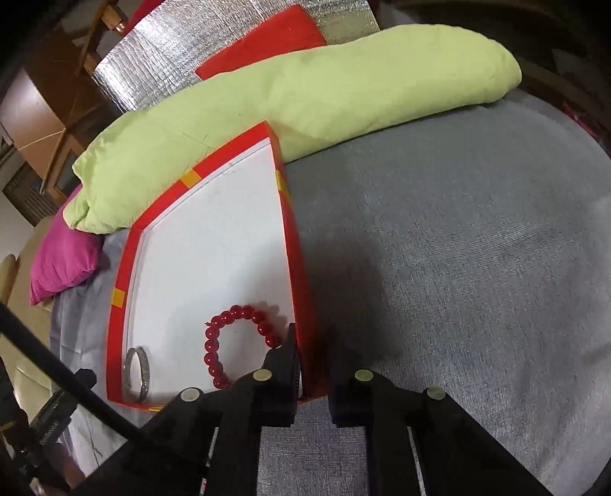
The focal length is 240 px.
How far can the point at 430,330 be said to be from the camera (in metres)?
0.11

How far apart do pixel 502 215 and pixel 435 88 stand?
0.16m

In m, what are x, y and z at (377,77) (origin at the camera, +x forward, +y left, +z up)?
(0.173, -0.069, 0.195)

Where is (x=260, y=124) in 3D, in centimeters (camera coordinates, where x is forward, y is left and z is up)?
(21.8, 5.4, 15.8)

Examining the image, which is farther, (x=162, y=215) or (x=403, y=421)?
(x=162, y=215)

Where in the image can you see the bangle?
[138,374]

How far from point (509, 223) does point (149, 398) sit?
339 millimetres

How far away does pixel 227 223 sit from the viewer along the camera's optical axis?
0.684 feet

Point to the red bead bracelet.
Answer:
(233, 343)

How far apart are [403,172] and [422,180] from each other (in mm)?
20

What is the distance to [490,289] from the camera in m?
0.11

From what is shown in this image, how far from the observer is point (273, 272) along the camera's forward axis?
16.2cm

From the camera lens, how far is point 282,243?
16.9 cm

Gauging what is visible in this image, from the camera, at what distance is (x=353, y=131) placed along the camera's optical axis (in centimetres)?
21.8

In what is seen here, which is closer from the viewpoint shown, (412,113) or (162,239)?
(412,113)

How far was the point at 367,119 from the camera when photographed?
20.4 cm

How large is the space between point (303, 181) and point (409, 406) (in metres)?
0.21

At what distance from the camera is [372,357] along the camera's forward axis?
0.385 ft

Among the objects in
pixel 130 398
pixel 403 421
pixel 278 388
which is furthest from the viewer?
pixel 130 398
